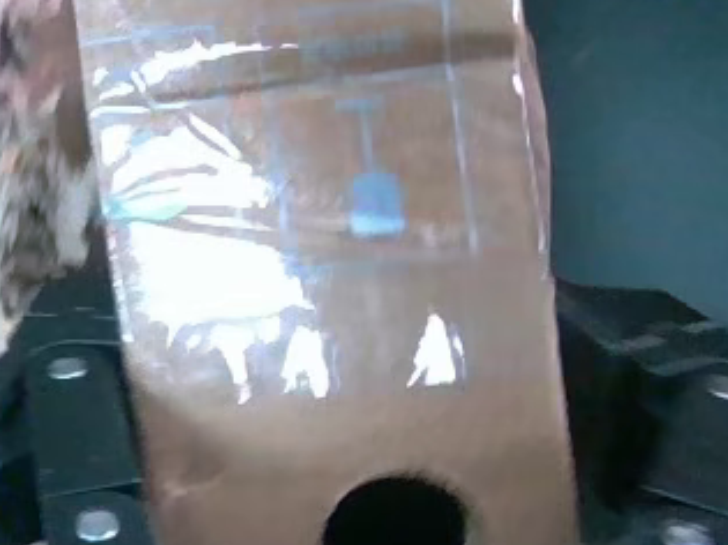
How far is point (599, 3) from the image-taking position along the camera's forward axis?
364 millimetres

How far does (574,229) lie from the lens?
376mm

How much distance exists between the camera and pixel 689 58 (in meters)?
0.36

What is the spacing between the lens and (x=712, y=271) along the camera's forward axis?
37.2 cm
